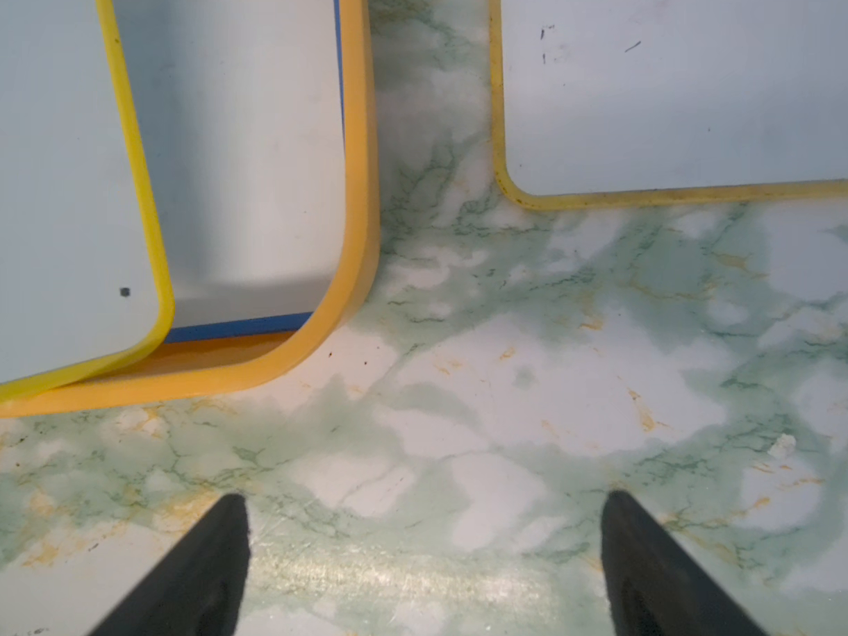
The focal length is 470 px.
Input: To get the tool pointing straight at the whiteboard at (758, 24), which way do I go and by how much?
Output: right: 15.1cm; up: 8.1cm
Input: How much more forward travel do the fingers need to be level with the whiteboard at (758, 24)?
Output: ~16.3cm
